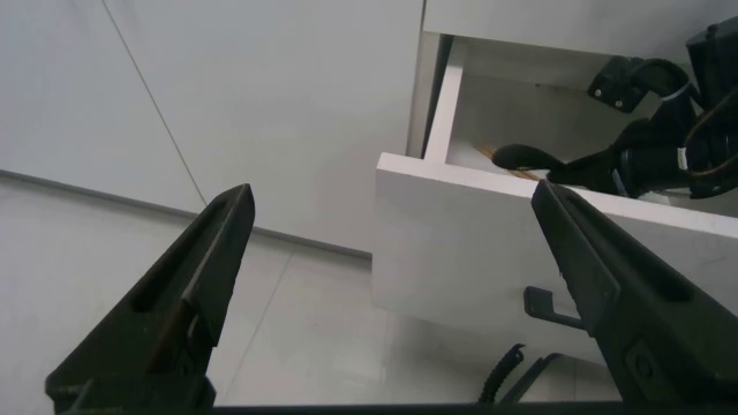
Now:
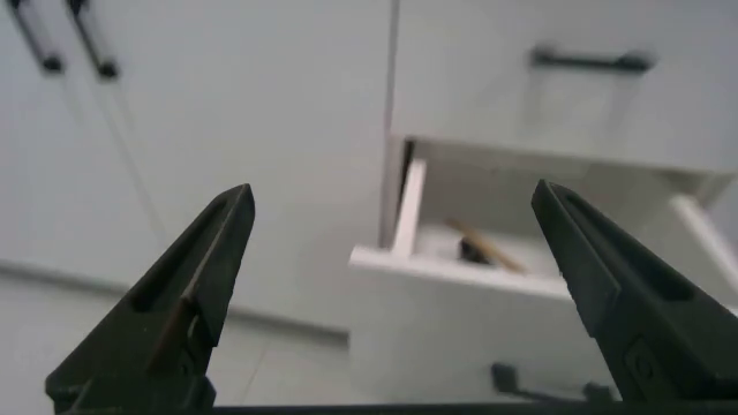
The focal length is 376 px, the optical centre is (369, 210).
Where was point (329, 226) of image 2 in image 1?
[351, 142]
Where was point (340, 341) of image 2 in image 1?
[364, 263]
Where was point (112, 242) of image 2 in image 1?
[130, 157]
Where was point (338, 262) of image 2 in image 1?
[360, 182]
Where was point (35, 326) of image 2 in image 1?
[67, 238]
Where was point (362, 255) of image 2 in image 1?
[391, 160]
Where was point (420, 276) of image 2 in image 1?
[457, 184]
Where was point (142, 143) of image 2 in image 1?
[149, 44]
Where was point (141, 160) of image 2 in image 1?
[150, 65]
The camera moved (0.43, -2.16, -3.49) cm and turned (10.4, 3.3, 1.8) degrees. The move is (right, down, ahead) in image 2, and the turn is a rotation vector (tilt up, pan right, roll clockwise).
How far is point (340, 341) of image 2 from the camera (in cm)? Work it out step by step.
Same point in image 1: (364, 263)
Lens distortion: small
Corrected for the turn = (364, 263) rotated by (-10.4, -3.3, -1.8) degrees = (344, 336)
Disparity in y = 336 - 341 = -5 px, too small to triangulate
Depth ≈ 79.9 cm
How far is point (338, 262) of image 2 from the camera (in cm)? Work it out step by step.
Same point in image 1: (360, 182)
Lens distortion: small
Corrected for the turn = (360, 182) rotated by (-10.4, -3.3, -1.8) degrees = (338, 251)
Disparity in y = 251 - 262 = -11 px
Pixels from centre = 251 - 210 = 41 px
Depth = (focal length · move down - pixels from centre · move ahead) / disparity = (376 · (-2.16) - 41 · (-3.49)) / (-11) = (-812.16 - (-143.09)) / (-11) = -669.07 / (-11) = 60.8 cm
